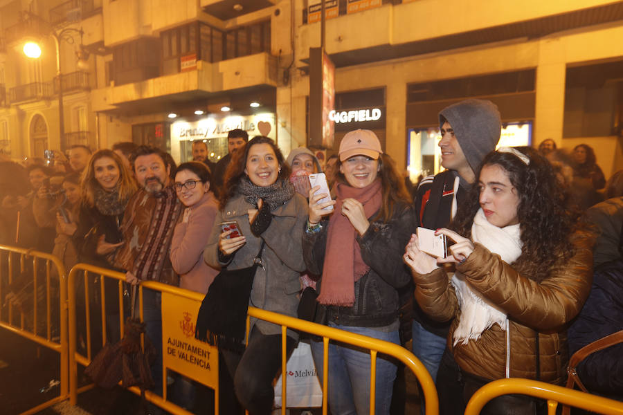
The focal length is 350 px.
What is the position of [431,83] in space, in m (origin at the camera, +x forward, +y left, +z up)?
(12.30, -4.24, 4.38)

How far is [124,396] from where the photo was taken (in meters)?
3.57

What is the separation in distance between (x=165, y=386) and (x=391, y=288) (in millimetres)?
2077

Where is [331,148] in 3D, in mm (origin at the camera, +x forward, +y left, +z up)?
(11023, -623, 1870)

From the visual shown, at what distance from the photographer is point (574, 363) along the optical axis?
1774 millimetres

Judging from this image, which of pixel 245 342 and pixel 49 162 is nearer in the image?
pixel 245 342

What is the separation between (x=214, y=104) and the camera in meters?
17.3

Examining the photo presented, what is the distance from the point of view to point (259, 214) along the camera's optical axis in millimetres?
2543

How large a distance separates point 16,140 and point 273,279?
3510cm

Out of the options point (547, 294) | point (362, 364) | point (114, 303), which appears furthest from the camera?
point (114, 303)

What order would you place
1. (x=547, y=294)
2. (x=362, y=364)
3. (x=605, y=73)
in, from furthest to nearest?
(x=605, y=73)
(x=362, y=364)
(x=547, y=294)

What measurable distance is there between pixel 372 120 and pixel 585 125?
6.77 meters

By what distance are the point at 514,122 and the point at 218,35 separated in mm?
13834

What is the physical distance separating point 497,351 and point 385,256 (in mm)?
762

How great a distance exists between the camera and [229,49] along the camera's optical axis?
1717 centimetres

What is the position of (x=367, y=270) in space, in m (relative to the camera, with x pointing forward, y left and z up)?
(2.36, -0.38, -0.43)

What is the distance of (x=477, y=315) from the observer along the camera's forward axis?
6.18 ft

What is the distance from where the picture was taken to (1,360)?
4.37 m

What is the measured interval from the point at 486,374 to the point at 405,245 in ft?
2.70

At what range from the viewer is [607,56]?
9805 millimetres

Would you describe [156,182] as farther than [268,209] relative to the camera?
Yes

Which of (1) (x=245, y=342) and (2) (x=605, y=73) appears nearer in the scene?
(1) (x=245, y=342)

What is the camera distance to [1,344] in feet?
15.7
